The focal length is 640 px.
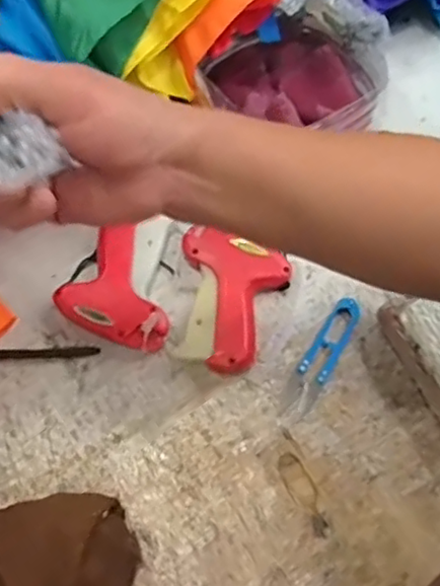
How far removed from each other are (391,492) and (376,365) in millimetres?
102

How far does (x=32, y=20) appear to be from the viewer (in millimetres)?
518

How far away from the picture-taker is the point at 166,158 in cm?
30.4

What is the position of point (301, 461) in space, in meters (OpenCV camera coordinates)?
(0.066, 0.133, 0.523)

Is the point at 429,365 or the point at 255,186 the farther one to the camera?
the point at 429,365

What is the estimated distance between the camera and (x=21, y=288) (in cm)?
58.3

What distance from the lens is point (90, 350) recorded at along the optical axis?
1.837 ft

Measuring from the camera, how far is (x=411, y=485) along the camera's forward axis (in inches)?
20.22

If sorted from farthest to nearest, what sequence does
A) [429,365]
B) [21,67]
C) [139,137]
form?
[429,365]
[139,137]
[21,67]

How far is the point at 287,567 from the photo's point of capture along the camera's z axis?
0.49 meters

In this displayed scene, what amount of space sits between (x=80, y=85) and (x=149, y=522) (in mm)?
349

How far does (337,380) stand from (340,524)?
0.362 feet

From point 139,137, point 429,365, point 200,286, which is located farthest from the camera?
point 200,286

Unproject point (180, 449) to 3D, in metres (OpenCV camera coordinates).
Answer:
(-0.030, 0.123, 0.527)

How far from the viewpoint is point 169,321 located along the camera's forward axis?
0.57 meters

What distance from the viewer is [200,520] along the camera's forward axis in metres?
0.51

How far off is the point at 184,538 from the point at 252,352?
148 mm

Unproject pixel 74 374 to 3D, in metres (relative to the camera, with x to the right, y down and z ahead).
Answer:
(-0.120, 0.066, 0.553)

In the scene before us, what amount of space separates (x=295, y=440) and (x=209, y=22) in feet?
1.19

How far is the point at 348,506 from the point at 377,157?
0.30m

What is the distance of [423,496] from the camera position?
51.0cm

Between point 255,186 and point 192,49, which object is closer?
point 255,186

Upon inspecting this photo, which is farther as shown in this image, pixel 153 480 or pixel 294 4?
pixel 294 4
